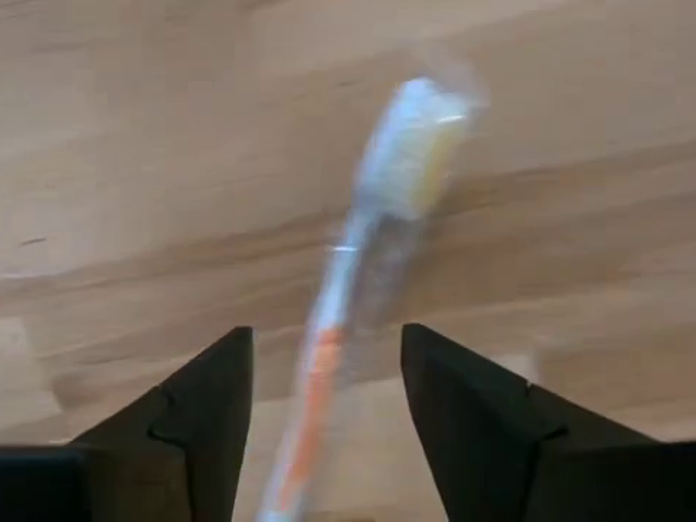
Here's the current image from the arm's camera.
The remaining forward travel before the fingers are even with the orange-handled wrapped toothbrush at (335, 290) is 2.8 centimeters.
